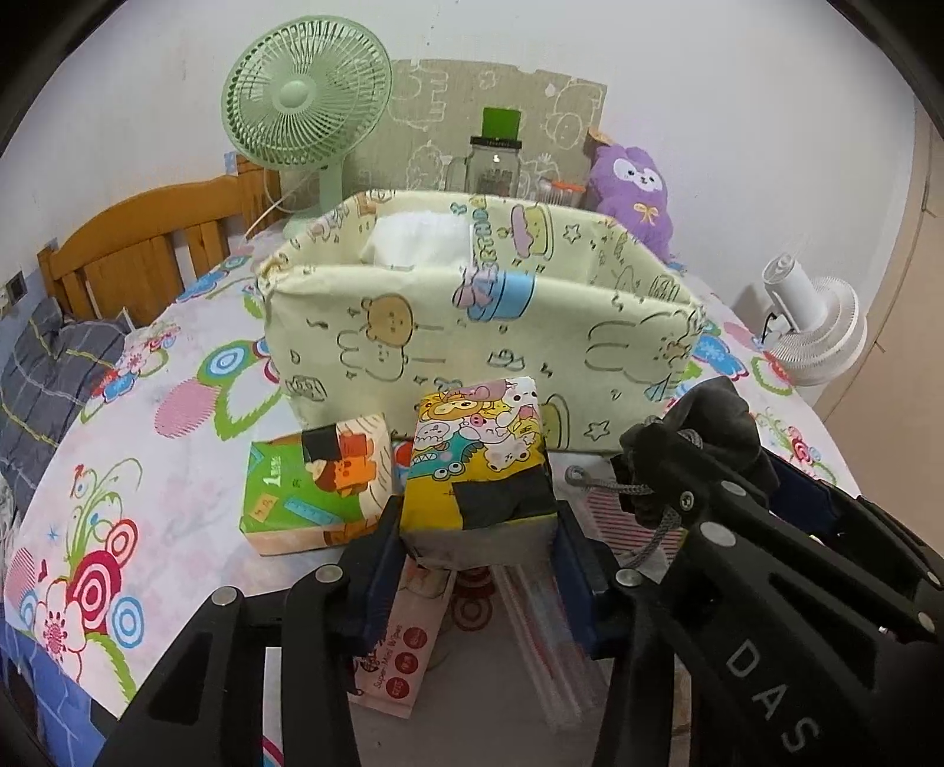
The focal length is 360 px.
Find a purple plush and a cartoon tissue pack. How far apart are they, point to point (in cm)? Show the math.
Purple plush: pixel (627, 187), depth ~ 44.0 cm
Cartoon tissue pack: pixel (479, 496), depth ~ 10.8 cm
Gap across the image ~ 43.2 cm
Depth gap = 44.0 - 10.8 = 33.2 cm
Distance = sqrt(gap across the image**2 + depth gap**2) = sqrt(43.2**2 + 33.2**2) = 54.5 cm
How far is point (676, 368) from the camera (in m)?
0.149
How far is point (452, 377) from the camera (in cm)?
15.5
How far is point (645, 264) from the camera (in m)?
0.179
